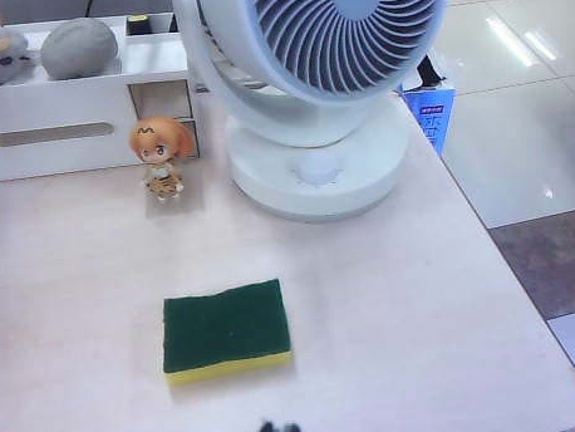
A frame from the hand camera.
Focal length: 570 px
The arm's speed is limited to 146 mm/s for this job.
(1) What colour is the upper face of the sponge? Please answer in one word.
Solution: Green
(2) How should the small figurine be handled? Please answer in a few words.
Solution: Gently, with a light grip.
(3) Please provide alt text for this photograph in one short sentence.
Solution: A sponge, a small figurine and a fan stand on a pale desk.
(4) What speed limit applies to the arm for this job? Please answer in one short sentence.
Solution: The arm's speed limit is 146 mm/s.
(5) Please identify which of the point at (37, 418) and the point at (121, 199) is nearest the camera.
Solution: point at (37, 418)
